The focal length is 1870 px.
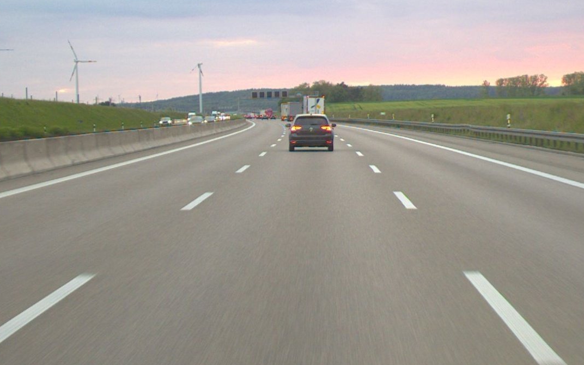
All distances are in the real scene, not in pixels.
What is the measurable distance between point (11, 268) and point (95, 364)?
6.72 m

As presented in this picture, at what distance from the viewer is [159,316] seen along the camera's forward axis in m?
13.5

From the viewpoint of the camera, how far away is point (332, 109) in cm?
6985

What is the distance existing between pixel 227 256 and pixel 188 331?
6.16m

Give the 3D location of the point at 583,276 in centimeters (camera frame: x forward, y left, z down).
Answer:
(1668, -261, 84)

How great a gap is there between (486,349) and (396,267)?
19.4ft

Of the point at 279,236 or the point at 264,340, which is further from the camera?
the point at 279,236

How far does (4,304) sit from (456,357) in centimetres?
443

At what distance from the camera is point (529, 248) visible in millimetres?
19605

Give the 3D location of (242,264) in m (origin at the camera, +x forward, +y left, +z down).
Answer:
(17.86, 0.47, 0.78)

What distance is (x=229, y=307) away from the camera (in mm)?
14036

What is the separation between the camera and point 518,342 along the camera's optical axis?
1190cm

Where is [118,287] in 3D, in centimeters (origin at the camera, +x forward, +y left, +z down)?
(1564, 144, 87)

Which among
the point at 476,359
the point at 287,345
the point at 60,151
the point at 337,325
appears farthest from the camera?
the point at 60,151

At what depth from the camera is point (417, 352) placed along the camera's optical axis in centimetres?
1148

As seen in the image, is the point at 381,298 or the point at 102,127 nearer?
the point at 381,298

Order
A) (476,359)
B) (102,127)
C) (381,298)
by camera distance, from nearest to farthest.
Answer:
(476,359), (381,298), (102,127)

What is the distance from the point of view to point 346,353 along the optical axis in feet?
37.3

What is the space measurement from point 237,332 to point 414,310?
180 cm

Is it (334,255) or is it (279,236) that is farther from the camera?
(279,236)

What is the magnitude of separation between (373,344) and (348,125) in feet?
190

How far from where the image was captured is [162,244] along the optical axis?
20.4 m

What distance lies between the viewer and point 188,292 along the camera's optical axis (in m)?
15.2
